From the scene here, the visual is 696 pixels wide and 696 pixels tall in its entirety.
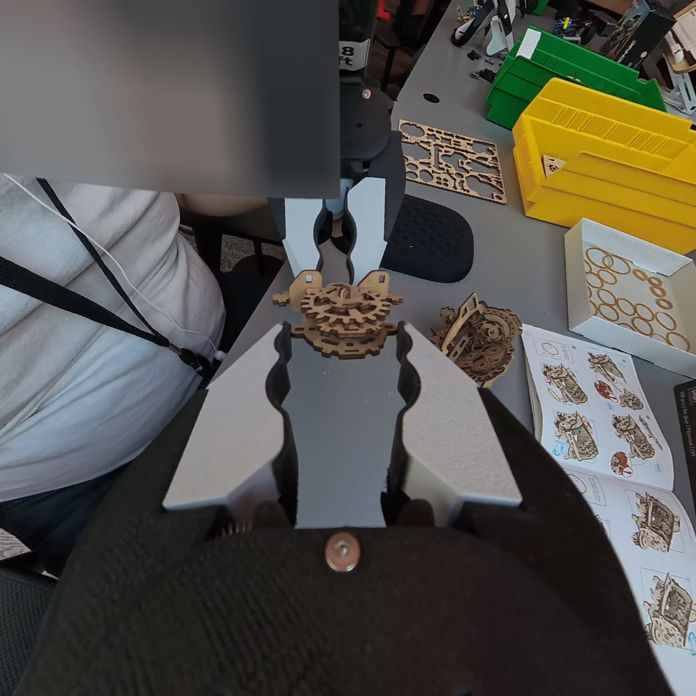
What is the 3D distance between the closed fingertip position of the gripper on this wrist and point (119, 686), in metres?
0.132

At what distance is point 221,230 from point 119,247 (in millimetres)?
257

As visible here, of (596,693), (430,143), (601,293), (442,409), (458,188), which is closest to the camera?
(596,693)

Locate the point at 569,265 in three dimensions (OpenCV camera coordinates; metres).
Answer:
(0.305, -0.114, 0.402)

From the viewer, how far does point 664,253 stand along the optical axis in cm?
41.8

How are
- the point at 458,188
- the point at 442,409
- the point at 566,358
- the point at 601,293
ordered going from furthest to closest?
1. the point at 458,188
2. the point at 601,293
3. the point at 566,358
4. the point at 442,409

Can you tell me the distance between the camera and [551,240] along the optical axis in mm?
435

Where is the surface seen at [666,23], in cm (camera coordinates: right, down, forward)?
(78.0, -79.5, 71.6)

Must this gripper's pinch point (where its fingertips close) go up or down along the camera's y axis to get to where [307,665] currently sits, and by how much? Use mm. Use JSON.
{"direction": "down", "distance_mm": 55}

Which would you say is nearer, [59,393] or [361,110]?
[361,110]

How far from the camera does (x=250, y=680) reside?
3.8 cm

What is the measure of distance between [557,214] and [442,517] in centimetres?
52.8

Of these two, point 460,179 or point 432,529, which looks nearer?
point 432,529

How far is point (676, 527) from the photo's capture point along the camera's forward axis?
10.20 inches

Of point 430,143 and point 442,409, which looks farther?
point 430,143

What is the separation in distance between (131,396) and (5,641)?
219 mm

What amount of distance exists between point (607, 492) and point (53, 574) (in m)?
0.575

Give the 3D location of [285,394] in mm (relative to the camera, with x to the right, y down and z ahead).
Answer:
(-25, 19, 117)

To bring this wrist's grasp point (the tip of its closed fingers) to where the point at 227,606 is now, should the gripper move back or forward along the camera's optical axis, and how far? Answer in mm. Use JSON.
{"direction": "back", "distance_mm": 109}

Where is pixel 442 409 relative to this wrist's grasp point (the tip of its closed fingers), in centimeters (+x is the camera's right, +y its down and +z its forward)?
(2.9, 3.1, -6.9)

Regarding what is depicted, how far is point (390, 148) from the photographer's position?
19.1 cm

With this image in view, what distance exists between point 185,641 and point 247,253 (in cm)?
133.3

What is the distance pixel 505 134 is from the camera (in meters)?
0.577

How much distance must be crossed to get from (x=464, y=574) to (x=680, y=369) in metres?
0.484

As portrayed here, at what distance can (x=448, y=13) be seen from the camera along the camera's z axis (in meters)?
0.872

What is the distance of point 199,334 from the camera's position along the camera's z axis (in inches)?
12.77

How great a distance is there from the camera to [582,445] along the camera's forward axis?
277 mm
